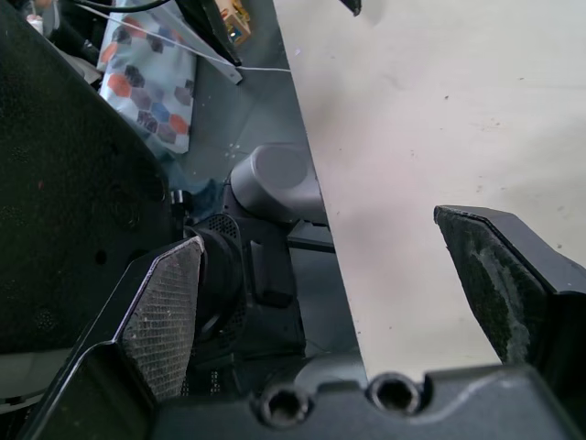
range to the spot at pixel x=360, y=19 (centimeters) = 23
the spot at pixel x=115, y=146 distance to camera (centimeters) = 18
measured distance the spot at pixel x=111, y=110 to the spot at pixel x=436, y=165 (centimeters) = 17
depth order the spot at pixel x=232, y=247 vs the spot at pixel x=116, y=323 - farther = spot at pixel x=232, y=247
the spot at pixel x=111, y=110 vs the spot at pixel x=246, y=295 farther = spot at pixel x=246, y=295
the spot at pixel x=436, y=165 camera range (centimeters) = 17
